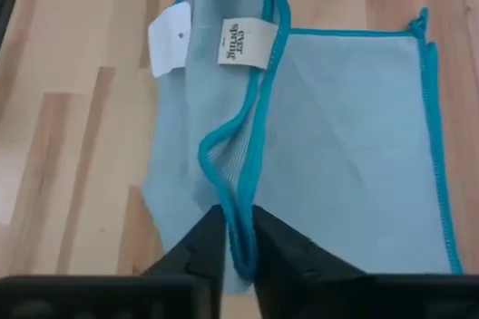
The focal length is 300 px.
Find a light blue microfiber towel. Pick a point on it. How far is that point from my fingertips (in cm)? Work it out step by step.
Where the fingertips would meet: at (234, 215), depth ≈ 10.9 cm
Light blue microfiber towel: at (305, 139), depth ≈ 21.8 cm
Forward = object depth - fingertip depth = 21.8 - 10.9 = 10.9 cm
Right of the fingertips ≈ 6.3 cm
Down from the fingertips ≈ -3.8 cm
Total distance = √(forward² + right² + down²) = √(10.9² + 6.3² + (-3.8)²) = 13.2 cm
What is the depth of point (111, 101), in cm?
24.0
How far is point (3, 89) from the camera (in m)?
0.252
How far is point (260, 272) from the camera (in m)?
0.086
